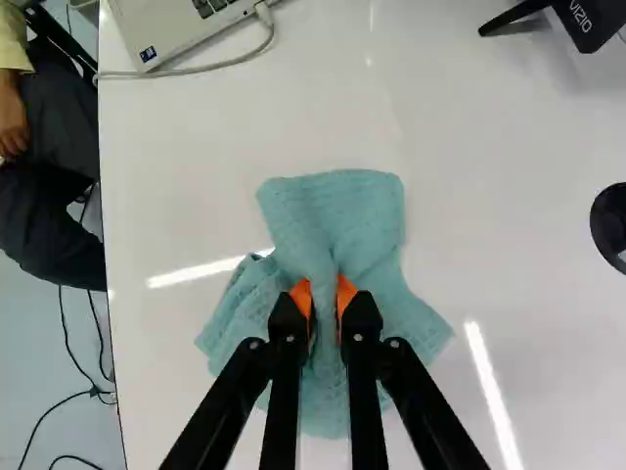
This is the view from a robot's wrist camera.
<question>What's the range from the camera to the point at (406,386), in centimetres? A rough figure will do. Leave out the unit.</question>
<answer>10</answer>
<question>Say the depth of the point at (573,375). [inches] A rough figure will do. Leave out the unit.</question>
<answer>7</answer>
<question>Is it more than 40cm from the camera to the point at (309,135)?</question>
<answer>No.</answer>
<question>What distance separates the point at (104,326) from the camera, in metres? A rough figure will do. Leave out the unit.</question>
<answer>1.05</answer>
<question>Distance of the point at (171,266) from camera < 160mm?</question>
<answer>No.</answer>
